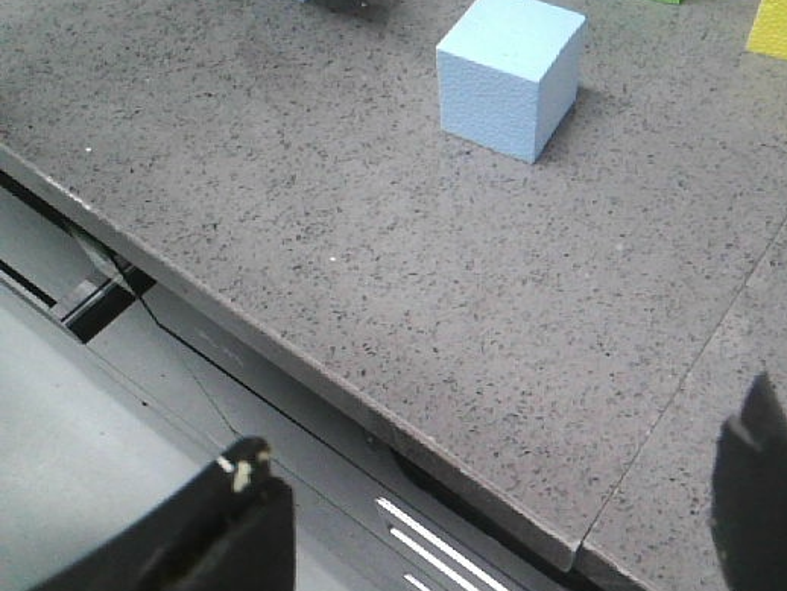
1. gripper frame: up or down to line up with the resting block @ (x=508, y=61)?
Up.
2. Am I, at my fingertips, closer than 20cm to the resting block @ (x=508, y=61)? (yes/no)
No.
